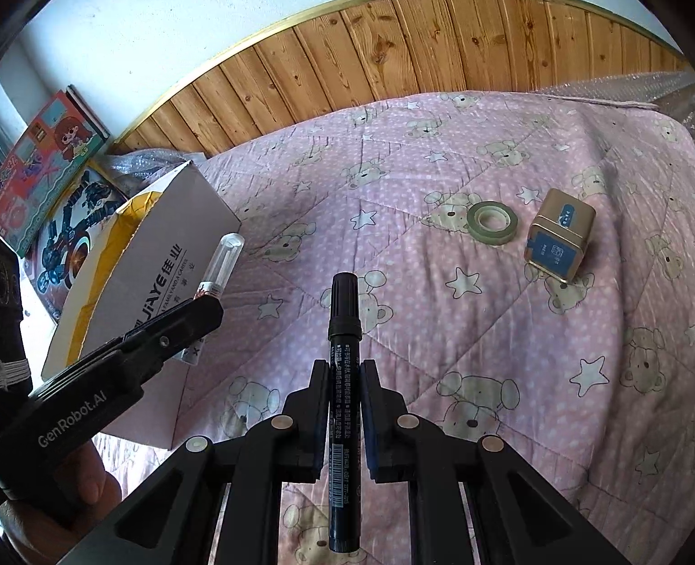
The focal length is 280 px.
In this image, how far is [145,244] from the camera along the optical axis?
0.213m

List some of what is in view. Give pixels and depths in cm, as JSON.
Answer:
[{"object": "black marker", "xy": [344, 351], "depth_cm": 12.2}, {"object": "blue label", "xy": [558, 245], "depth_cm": 15.8}]

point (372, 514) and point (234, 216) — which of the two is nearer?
point (372, 514)

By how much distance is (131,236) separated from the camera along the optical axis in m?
0.374

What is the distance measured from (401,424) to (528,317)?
15.2 centimetres

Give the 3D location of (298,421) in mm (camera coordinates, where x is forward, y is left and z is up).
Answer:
(79, 15, -44)

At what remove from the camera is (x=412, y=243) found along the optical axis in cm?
24.5

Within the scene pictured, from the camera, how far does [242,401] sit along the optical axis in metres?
0.213

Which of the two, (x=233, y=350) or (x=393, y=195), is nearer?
(x=233, y=350)

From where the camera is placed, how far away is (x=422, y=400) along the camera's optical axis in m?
0.170

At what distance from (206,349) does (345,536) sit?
0.783ft

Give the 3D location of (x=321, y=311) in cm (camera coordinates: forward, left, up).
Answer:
(23.8, 2.2, -2.4)

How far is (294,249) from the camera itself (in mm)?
295

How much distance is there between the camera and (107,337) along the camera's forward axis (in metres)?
0.166

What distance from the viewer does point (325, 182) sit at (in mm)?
349

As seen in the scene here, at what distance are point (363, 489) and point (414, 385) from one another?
8.1cm

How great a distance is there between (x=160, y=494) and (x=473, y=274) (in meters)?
0.230

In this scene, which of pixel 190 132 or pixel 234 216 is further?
pixel 190 132
